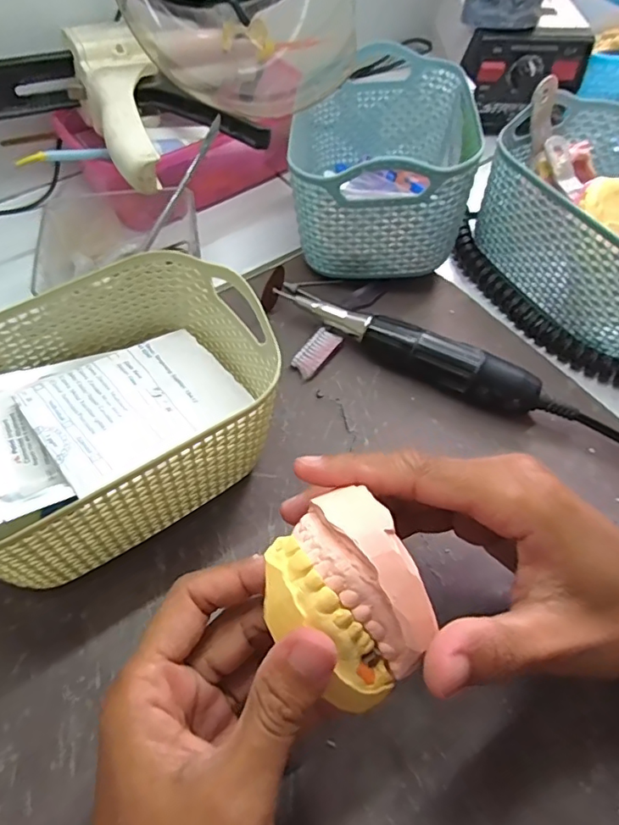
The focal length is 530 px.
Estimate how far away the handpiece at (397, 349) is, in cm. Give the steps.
Opposite edges: (276, 292), (541, 402)
Physical size across the line of sight ≈ 18.1 cm
Size in pixels = √((541 − 276)² + (402 − 292)²) = 287 px
Distance from the camera = focal length × physical size / size in pixels = 530 × 18.1 / 287 = 33.4 cm
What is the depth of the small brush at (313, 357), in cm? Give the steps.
Opposite edges: (340, 336), (301, 379)
Physical size across the line of sight ≈ 3.8 cm
Size in pixels = √((340 − 301)² + (379 − 336)²) = 58 px
Distance from the camera = focal length × physical size / size in pixels = 530 × 3.8 / 58 = 34.7 cm
